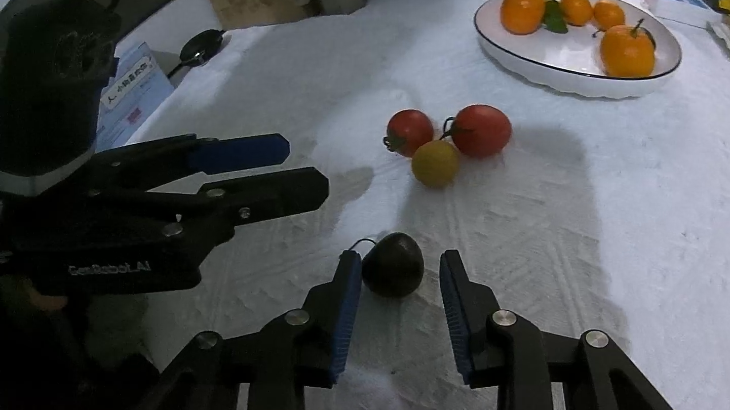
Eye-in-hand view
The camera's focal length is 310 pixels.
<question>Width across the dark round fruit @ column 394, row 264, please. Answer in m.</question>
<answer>About 0.025 meters, judging by the image.</answer>
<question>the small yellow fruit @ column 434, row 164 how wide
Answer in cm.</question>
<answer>The small yellow fruit @ column 434, row 164: about 2.4 centimeters.</answer>
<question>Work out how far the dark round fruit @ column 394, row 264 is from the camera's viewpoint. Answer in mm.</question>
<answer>The depth is 112 millimeters.</answer>
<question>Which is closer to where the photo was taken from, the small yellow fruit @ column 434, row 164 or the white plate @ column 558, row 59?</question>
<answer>I'd say the small yellow fruit.</answer>
